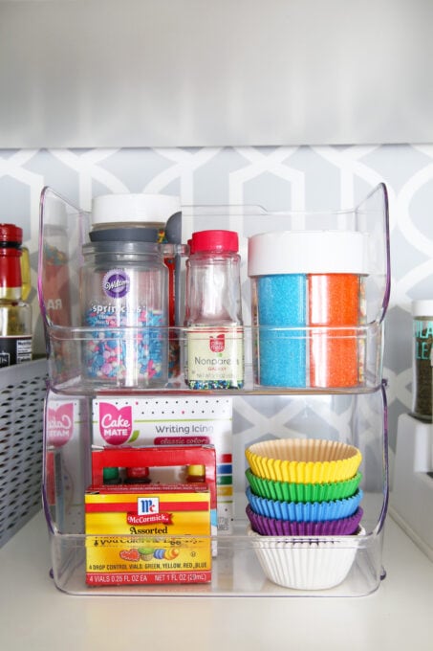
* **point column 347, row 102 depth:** 708 millimeters.
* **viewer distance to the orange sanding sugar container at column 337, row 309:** 623 millimeters.
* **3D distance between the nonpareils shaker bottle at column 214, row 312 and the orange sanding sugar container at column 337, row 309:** 82 millimeters.
